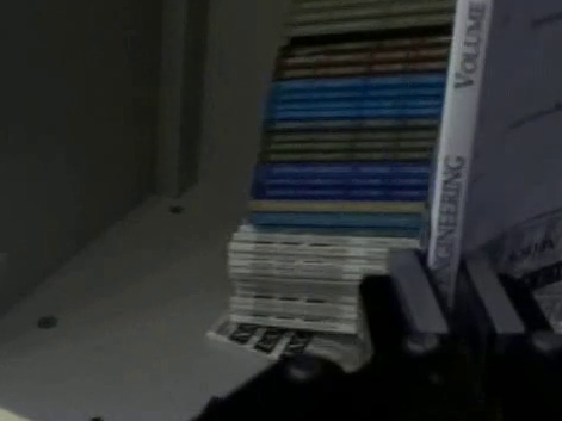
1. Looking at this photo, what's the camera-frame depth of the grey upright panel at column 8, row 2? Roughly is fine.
approximately 52 cm
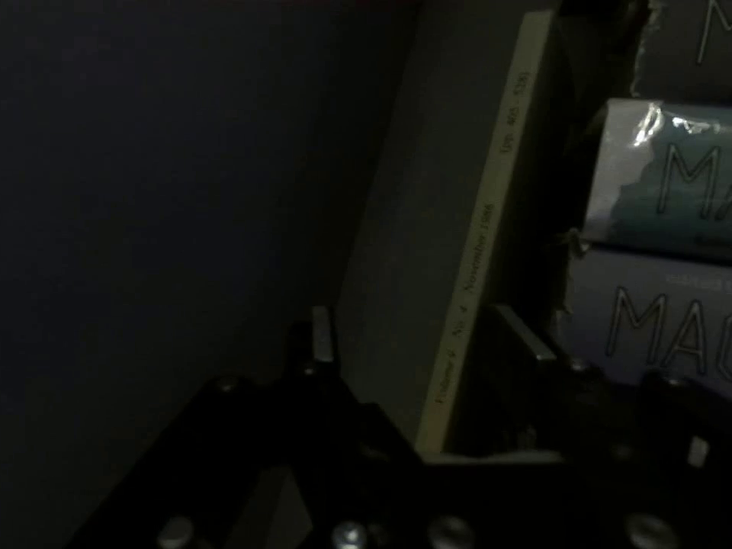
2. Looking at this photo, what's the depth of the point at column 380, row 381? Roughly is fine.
approximately 33 cm
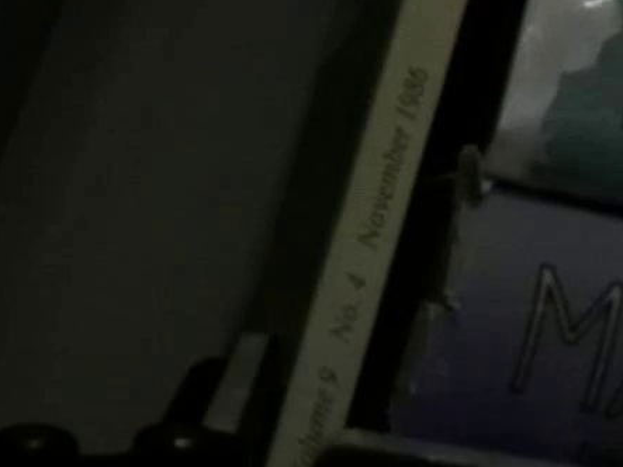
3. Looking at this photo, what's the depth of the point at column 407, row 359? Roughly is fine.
approximately 15 cm
